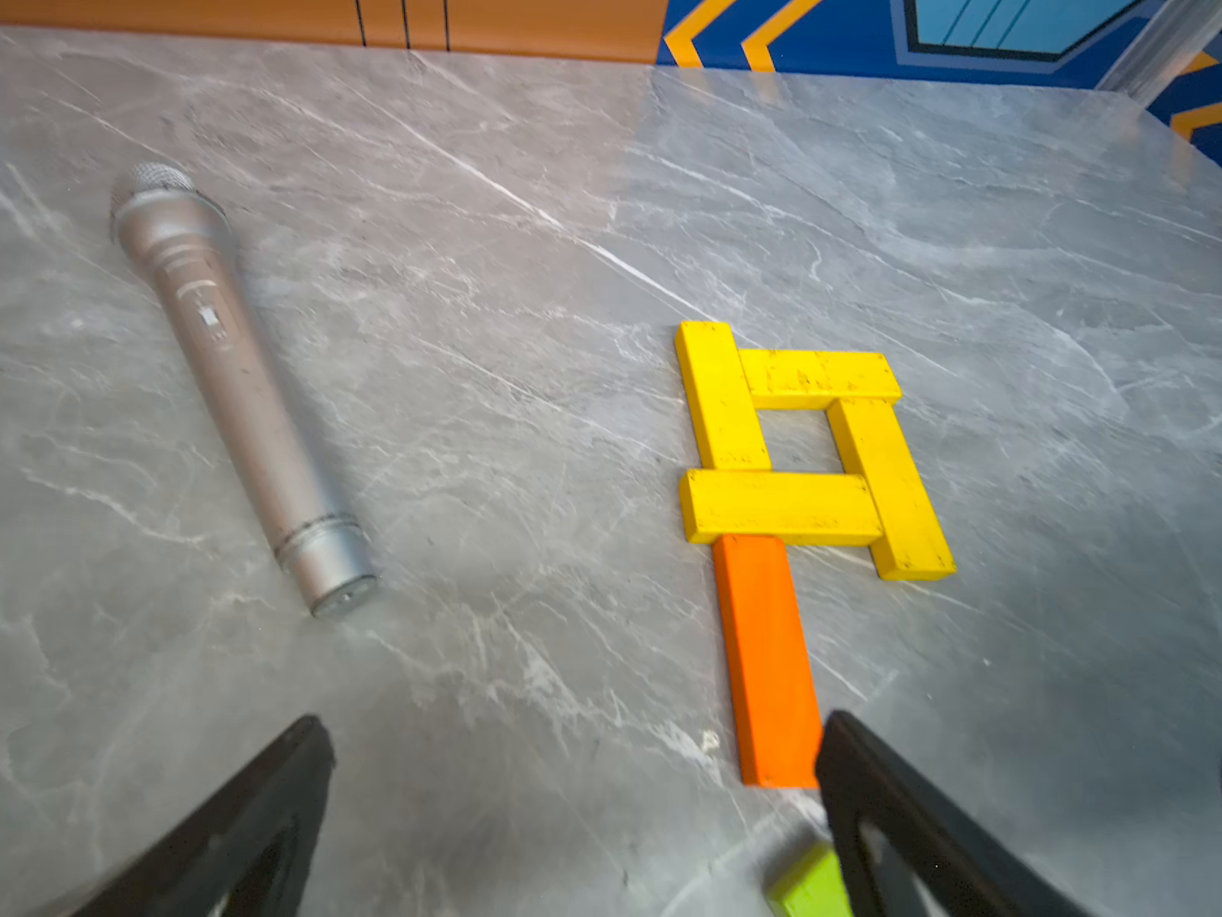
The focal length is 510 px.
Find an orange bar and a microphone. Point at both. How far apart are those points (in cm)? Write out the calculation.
Orange bar: pixel (764, 660), depth ~ 20.4 cm
Microphone: pixel (234, 381), depth ~ 21.2 cm
Difference across the image ~ 23.9 cm
Depth difference = 21.2 - 20.4 = 0.8 cm
Straight-line distance = sqrt(difference across the image**2 + depth difference**2) = sqrt(23.9**2 + 0.8**2) = 23.9 cm
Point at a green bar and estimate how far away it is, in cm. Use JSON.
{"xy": [806, 883], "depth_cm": 17.1}
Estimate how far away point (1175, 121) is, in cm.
59.6
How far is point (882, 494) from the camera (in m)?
0.251
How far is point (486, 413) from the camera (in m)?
0.261
